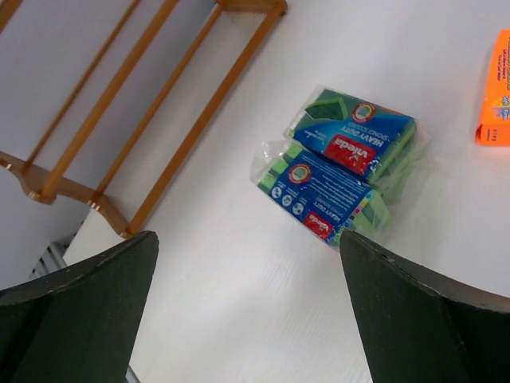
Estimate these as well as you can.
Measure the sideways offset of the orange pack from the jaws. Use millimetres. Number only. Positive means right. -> 220
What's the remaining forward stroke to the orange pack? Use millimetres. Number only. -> 142
